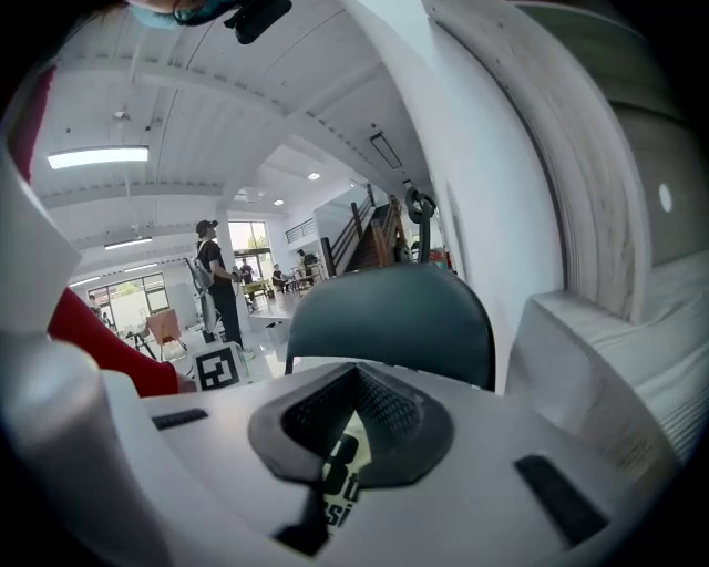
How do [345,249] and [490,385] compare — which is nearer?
[490,385]

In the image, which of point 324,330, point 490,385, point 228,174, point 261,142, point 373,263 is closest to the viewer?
point 490,385

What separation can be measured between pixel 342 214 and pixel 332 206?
0.38 meters

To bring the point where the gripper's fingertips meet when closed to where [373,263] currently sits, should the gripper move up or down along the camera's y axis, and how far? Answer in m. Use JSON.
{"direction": "up", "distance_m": 0.556}

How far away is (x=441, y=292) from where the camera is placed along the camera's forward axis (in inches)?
9.44

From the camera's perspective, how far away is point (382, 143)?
6.559 feet

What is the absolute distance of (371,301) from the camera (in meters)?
0.31

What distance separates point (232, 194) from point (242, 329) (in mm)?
2523

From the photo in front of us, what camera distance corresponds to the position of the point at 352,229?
4.71 meters

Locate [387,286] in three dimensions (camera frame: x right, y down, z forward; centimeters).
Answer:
(5.8, 0.3, 29.4)

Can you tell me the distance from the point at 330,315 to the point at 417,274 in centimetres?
19.5

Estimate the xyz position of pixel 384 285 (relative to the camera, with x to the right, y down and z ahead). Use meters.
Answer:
(0.054, 0.001, 0.297)

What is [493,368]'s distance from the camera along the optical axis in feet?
0.60

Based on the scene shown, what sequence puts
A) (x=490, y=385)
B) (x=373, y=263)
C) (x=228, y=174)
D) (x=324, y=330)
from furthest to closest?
1. (x=373, y=263)
2. (x=228, y=174)
3. (x=324, y=330)
4. (x=490, y=385)

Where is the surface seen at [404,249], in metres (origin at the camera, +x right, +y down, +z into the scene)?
(1.319, -0.917, 4.248)

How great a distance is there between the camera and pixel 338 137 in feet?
6.85

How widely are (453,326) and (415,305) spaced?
0.07m

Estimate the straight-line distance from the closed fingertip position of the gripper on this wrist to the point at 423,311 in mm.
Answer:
186

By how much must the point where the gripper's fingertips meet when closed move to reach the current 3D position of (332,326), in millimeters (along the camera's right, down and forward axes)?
(-39, 35, 240)

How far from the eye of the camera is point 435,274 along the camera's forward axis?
0.827 feet

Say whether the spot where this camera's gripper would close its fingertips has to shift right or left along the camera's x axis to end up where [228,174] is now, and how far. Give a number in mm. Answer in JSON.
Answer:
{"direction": "left", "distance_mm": 2158}

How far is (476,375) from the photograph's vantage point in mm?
189

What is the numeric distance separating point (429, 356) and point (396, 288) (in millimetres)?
123

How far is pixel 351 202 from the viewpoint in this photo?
4.92m

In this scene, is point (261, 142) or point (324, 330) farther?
point (261, 142)

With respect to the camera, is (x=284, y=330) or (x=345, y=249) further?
(x=345, y=249)

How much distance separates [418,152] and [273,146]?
103.64 inches
